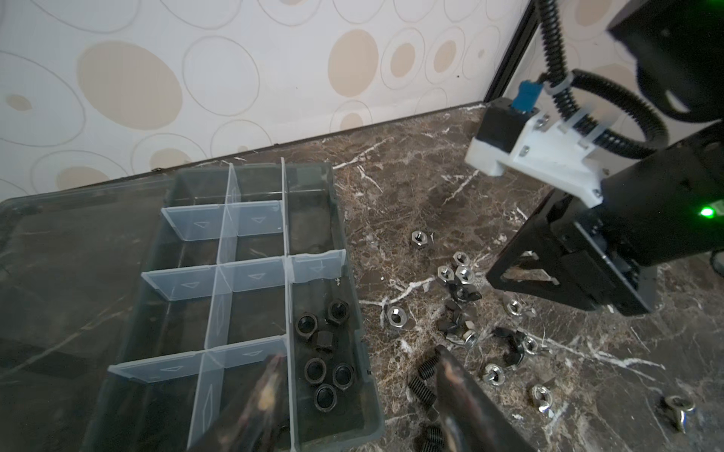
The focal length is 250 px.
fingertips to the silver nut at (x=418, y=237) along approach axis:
24.7 cm
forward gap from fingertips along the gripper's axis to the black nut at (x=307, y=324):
13.1 cm
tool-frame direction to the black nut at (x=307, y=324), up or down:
down
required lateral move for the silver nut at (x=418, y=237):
right
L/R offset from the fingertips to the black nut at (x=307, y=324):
left by 5.4 cm
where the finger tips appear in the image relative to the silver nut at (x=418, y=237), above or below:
below
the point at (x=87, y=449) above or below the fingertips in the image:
below
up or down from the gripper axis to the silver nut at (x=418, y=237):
down
